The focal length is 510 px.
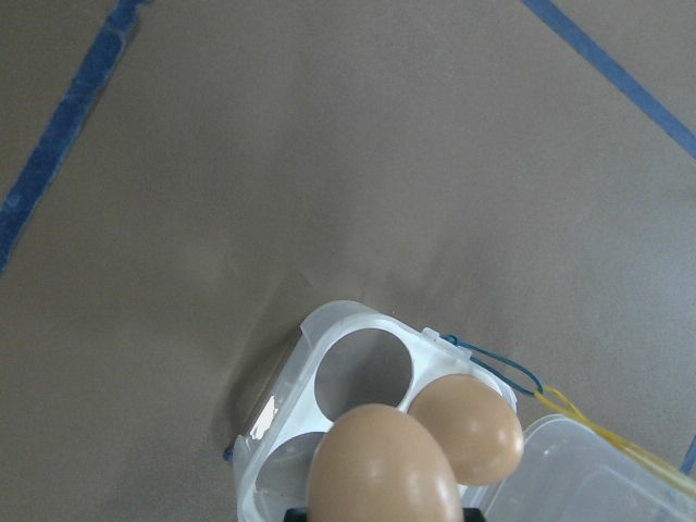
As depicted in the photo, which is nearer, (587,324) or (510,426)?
(510,426)

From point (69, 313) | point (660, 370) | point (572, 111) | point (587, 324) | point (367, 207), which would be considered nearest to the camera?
point (69, 313)

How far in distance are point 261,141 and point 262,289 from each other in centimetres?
6.1

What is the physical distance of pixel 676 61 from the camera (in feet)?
0.887

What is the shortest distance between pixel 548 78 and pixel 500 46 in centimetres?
3.1

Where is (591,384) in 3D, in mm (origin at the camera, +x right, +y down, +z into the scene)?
(136, 68, 284)

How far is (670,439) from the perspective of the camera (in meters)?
0.315

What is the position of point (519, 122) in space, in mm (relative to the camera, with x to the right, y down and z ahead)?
(82, -68, 243)

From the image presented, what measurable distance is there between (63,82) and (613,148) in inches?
10.03

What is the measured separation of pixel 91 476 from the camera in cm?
20.0

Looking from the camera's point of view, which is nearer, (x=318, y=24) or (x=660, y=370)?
(x=318, y=24)

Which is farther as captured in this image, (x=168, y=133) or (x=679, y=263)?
(x=679, y=263)

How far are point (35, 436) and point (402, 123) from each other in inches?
7.64

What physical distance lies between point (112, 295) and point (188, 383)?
4.7cm

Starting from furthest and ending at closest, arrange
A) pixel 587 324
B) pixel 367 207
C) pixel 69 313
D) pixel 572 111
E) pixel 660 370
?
pixel 660 370 → pixel 587 324 → pixel 572 111 → pixel 367 207 → pixel 69 313

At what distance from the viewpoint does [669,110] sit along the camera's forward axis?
274mm

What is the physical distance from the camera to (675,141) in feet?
0.917

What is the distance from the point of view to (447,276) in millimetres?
242

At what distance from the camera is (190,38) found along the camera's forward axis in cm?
18.9

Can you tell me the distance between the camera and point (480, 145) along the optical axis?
0.237m

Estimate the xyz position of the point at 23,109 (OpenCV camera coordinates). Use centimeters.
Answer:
(-11.3, -5.4, 17.4)

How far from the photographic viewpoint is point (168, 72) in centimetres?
18.8

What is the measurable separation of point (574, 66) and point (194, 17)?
0.589ft
